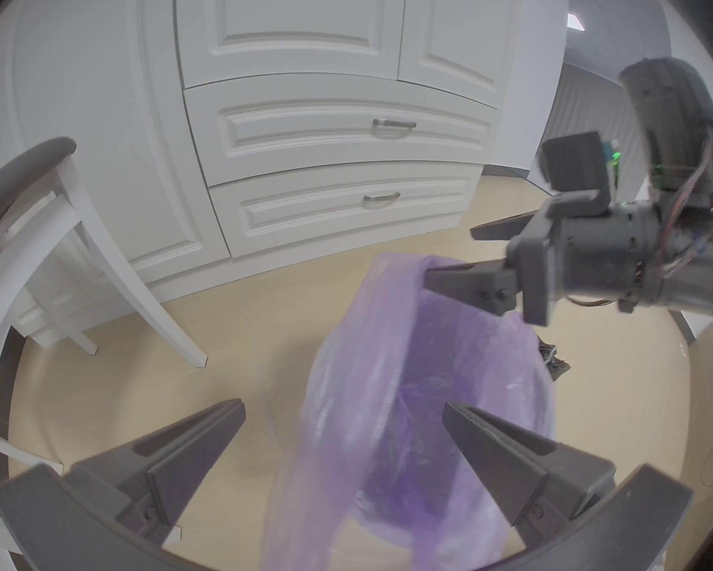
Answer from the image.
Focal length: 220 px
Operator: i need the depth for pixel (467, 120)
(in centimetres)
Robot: Around 47.7 centimetres.
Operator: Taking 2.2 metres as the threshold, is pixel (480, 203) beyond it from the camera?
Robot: nope
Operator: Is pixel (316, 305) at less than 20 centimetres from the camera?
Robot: nope
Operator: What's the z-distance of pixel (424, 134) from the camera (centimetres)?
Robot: Approximately 46.8 centimetres.
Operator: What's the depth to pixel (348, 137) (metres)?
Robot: Maybe 0.406 metres.
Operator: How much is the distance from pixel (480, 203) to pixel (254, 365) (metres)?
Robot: Roughly 1.230 metres in a straight line.
